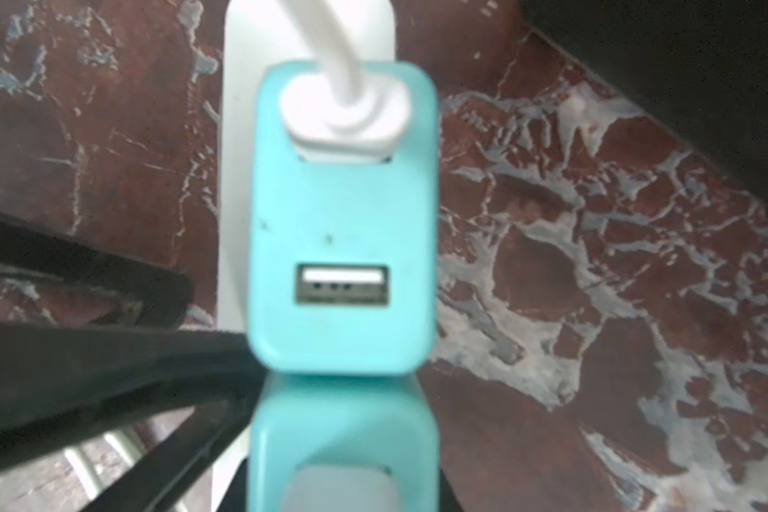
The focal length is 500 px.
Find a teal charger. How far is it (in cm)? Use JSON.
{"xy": [343, 237], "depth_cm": 6.8}
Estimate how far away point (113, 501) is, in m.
0.086
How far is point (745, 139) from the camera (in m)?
0.114
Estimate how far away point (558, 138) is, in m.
0.139
